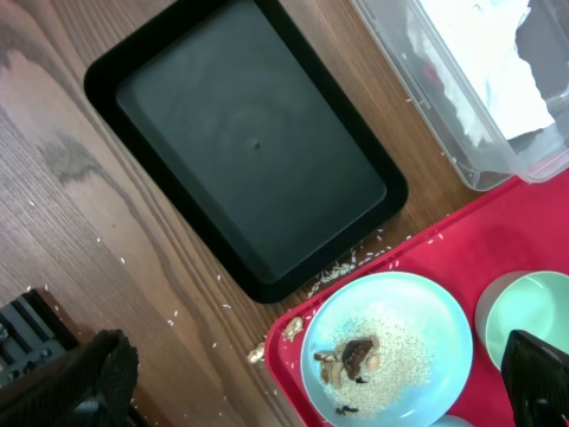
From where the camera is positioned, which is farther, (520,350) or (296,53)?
(296,53)

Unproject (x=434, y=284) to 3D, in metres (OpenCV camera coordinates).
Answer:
(0.160, 0.075, 0.396)

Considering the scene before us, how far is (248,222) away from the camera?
1.341ft

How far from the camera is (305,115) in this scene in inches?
15.65

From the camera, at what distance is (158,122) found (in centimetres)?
40.0

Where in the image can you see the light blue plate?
(443,311)

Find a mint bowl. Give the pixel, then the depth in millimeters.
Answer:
(538, 320), 413 millimeters

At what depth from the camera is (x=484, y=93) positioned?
1.223ft

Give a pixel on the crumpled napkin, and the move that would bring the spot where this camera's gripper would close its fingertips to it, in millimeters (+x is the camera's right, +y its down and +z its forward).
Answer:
(491, 71), offset (201, -177, 274)

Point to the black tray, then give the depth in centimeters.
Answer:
[247,141], 40.1 centimeters

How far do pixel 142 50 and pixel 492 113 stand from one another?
359 mm

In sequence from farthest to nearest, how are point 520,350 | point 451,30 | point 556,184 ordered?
point 556,184 → point 451,30 → point 520,350

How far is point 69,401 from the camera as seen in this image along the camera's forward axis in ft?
0.250

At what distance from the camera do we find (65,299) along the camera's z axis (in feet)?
1.365

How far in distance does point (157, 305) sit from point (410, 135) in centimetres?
32.2

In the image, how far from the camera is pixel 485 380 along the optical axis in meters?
0.423

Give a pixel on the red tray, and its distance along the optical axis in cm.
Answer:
(485, 237), 40.8 cm

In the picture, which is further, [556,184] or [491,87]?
[556,184]

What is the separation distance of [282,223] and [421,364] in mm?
221

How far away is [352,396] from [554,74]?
1.361ft

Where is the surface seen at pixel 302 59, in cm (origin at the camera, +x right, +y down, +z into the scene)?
(1.9, -15.6, 39.1)

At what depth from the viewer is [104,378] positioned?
8.7 centimetres
